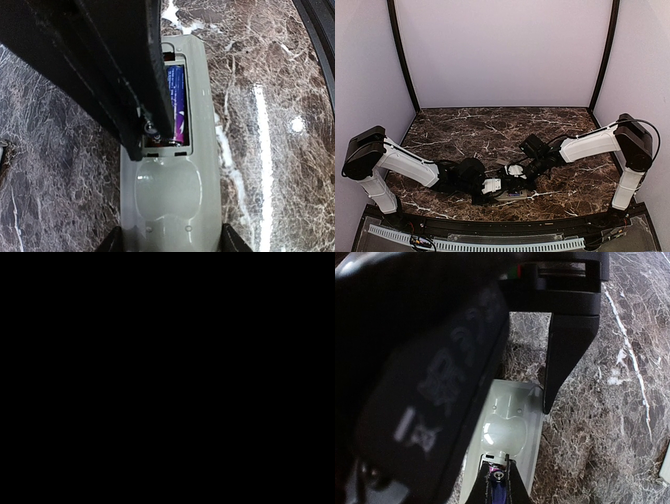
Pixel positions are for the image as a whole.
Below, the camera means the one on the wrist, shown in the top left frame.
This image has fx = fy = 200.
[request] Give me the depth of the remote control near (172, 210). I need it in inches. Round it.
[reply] I'd say 3 in.
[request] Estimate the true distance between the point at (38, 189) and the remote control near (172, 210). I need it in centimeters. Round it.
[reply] My estimate is 11 cm.
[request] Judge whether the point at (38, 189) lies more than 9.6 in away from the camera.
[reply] No.
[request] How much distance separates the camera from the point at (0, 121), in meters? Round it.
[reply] The depth is 0.15 m.
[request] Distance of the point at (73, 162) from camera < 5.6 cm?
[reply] No.
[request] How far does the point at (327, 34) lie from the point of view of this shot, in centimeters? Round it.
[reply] It's roughly 12 cm from the lens.
